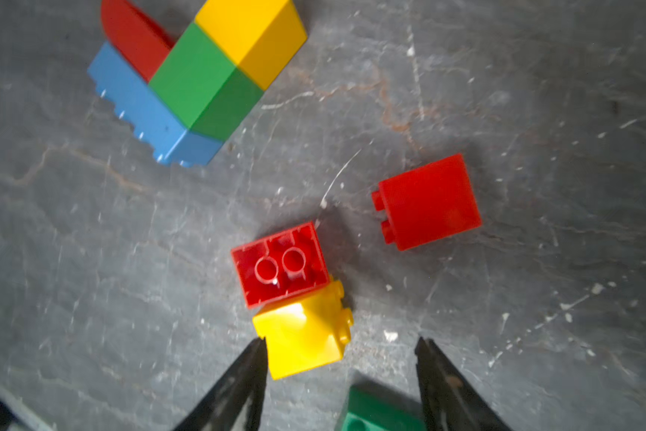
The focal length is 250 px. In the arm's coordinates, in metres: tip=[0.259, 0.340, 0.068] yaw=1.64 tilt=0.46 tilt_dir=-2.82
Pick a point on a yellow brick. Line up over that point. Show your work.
Yellow brick: pixel (305, 324)
Where the gripper would land: (358, 296)
Error right in the image ≈ -0.024 m
Error up in the image ≈ -0.004 m
Image right, in the arm's axes = (cos(yaw), sin(yaw)) = (cos(1.64), sin(1.64)) = (-0.069, 0.998)
Image up, in the arm's axes = (-sin(yaw), cos(yaw)) = (-0.998, -0.069)
Move = error right × image right + error up × image up = -0.024 × (-0.069, 0.998) + (-0.004) × (-0.998, -0.069) = (0.006, -0.024) m
Goal = tip + move = (0.259, 0.340) + (0.006, -0.024) = (0.265, 0.316) m
Length of the move = √(0.006² + (-0.024)²) = 0.025 m
Lined up to begin with (within 0.02 m)? 0.025 ≥ 0.02, so no
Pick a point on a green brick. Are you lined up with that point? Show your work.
Green brick: pixel (203, 87)
Where the gripper would land: (358, 296)
Error right in the image ≈ -0.075 m
Error up in the image ≈ 0.103 m
Image right, in the arm's axes = (cos(yaw), sin(yaw)) = (cos(1.64), sin(1.64)) = (-0.069, 0.998)
Image up, in the arm's axes = (-sin(yaw), cos(yaw)) = (-0.998, -0.069)
Move = error right × image right + error up × image up = -0.075 × (-0.069, 0.998) + 0.103 × (-0.998, -0.069) = (-0.098, -0.082) m
Goal = tip + move = (0.259, 0.340) + (-0.098, -0.082) = (0.161, 0.258) m
Length of the move = √((-0.098)² + (-0.082)²) = 0.128 m
Lined up (within 0.02 m)? 0.128 ≥ 0.02, so no
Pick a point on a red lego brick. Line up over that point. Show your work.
Red lego brick: pixel (427, 199)
Where the gripper would land: (358, 296)
Error right in the image ≈ 0.033 m
Error up in the image ≈ 0.054 m
Image right, in the arm's axes = (cos(yaw), sin(yaw)) = (cos(1.64), sin(1.64)) = (-0.069, 0.998)
Image up, in the arm's axes = (-sin(yaw), cos(yaw)) = (-0.998, -0.069)
Move = error right × image right + error up × image up = 0.033 × (-0.069, 0.998) + 0.054 × (-0.998, -0.069) = (-0.056, 0.029) m
Goal = tip + move = (0.259, 0.340) + (-0.056, 0.029) = (0.203, 0.369) m
Length of the move = √((-0.056)² + 0.029²) = 0.063 m
Lined up to begin with (within 0.02 m)? 0.063 ≥ 0.02, so no
